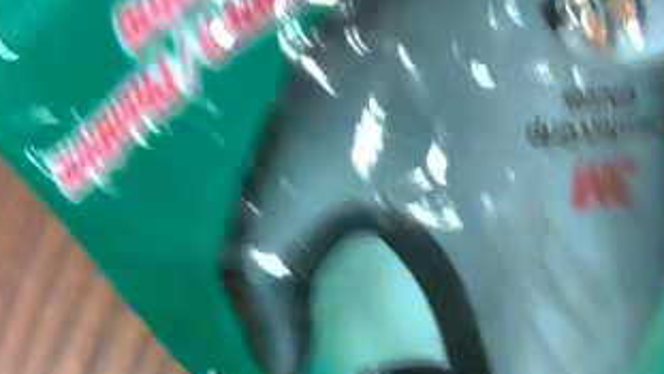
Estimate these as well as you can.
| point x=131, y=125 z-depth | 5.2 inches |
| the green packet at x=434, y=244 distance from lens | 4.6 inches |
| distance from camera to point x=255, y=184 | 4.9 inches |
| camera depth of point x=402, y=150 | 4.7 inches |
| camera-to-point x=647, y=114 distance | 4.5 inches |
